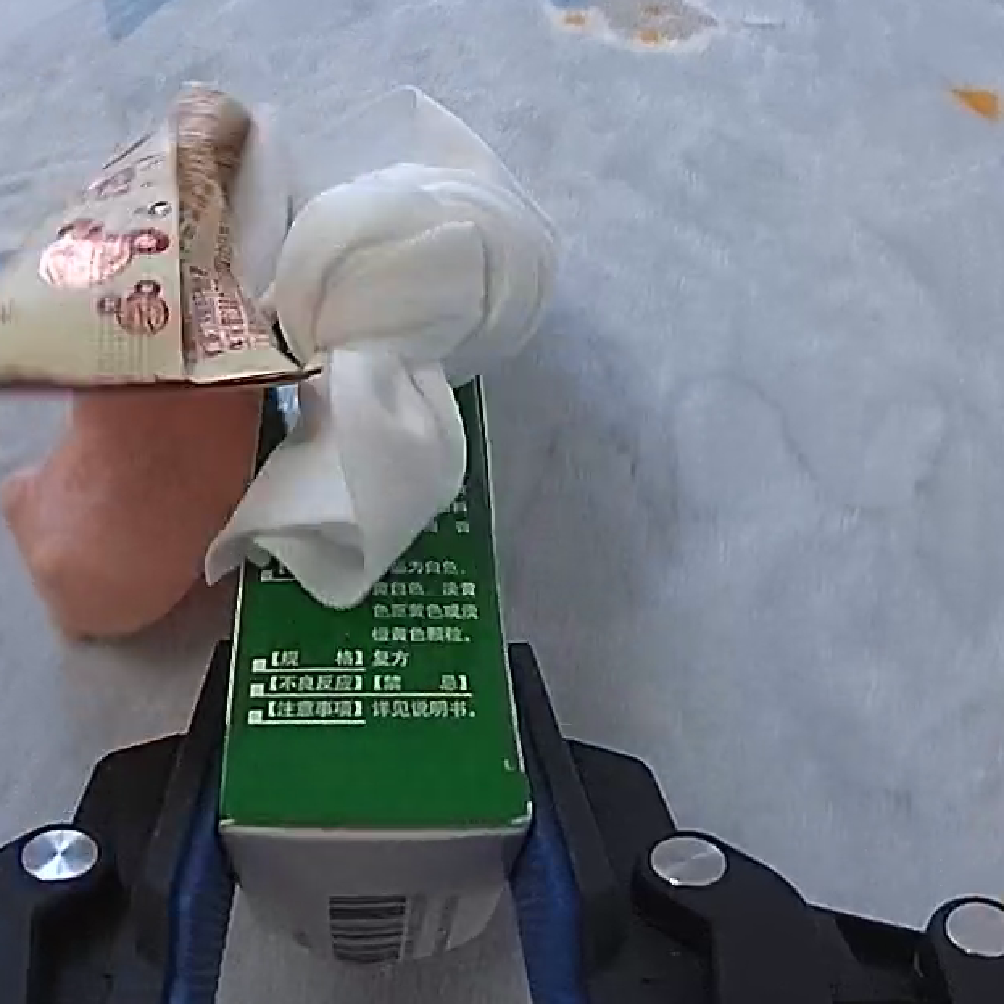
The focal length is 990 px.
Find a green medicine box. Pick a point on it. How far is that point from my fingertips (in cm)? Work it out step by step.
Where the fingertips would meet: pixel (384, 696), depth: about 12.9 cm
Green medicine box: pixel (376, 803), depth: about 8.8 cm
Forward = object depth - fingertip depth = 8.8 - 12.9 = -4.1 cm
Right of the fingertips: about -0.1 cm
Down from the fingertips: about -0.1 cm
Straight-line distance = sqrt(forward^2 + right^2 + down^2) = sqrt((-4.1)^2 + (-0.1)^2 + (-0.1)^2) = 4.1 cm
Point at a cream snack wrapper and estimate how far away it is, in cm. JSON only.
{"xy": [126, 294], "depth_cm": 11.8}
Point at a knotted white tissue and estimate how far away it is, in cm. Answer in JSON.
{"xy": [413, 271], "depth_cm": 10.7}
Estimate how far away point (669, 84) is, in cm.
23.0
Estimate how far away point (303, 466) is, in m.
0.102
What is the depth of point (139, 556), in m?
0.140
